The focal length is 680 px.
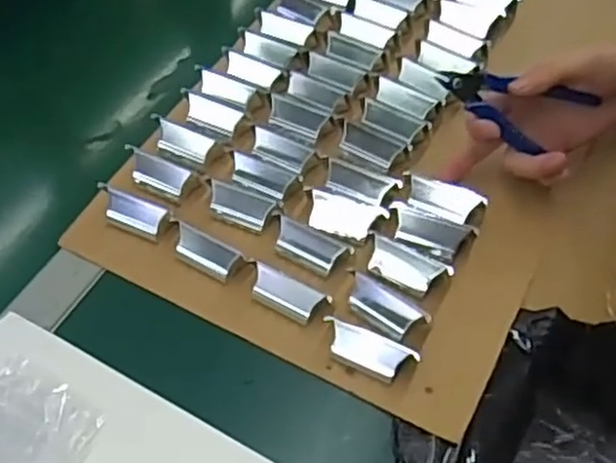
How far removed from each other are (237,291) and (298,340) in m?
0.058

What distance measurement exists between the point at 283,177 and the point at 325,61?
0.149 m

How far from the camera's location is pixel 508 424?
0.464 m

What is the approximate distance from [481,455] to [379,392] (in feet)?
0.243

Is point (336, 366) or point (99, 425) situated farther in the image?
point (336, 366)

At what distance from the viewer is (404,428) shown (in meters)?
0.447

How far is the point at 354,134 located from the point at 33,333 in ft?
1.034

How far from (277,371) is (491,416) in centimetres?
14.4

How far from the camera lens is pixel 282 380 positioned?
1.514 ft

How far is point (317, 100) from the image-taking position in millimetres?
624

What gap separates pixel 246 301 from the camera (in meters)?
0.490

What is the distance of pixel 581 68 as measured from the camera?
0.541 metres

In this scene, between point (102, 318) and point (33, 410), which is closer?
point (33, 410)

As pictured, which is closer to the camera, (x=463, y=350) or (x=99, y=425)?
(x=99, y=425)

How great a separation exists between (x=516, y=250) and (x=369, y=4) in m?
0.306

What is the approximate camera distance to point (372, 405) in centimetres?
45.4

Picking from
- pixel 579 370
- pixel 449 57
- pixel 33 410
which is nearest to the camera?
pixel 33 410

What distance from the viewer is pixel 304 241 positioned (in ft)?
1.694

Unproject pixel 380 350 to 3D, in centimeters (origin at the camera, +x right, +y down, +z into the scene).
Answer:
(4.7, 7.9, 45.5)

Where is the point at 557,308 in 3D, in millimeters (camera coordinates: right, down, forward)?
(178, 58, 517)

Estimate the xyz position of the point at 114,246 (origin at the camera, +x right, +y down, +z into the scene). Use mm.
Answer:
(-150, 11, 516)

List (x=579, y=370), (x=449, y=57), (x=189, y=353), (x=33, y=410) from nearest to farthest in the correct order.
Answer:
(x=33, y=410) → (x=189, y=353) → (x=579, y=370) → (x=449, y=57)

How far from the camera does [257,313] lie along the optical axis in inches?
19.06
